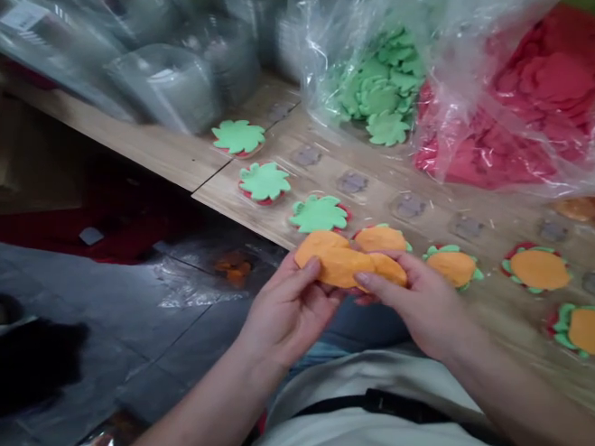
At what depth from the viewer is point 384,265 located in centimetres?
27.6

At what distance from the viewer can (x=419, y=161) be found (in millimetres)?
377

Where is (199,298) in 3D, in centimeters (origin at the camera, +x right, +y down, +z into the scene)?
(-35.5, 36.0, 106.6)

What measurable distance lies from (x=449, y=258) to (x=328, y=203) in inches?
6.47

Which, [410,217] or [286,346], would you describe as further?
[410,217]

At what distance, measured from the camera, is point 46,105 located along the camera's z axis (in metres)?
0.432

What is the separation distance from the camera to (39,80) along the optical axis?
450 millimetres

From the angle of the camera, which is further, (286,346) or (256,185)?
(256,185)

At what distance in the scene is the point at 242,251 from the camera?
99.7 cm

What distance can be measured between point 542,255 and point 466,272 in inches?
3.97

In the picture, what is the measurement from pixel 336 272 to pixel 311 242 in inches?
1.77

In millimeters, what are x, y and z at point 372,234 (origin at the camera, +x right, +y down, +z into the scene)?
(89, 17, 337)

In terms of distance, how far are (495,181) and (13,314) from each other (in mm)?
1588

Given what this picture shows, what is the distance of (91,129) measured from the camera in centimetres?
42.1

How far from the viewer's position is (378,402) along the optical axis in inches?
11.45

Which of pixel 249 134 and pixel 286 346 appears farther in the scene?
pixel 249 134

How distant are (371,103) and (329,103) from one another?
0.210 feet

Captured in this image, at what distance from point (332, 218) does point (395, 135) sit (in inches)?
7.92

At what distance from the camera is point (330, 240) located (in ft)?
0.892

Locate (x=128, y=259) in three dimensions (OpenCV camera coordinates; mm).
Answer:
(-602, 170, 1046)

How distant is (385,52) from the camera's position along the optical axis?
373 millimetres
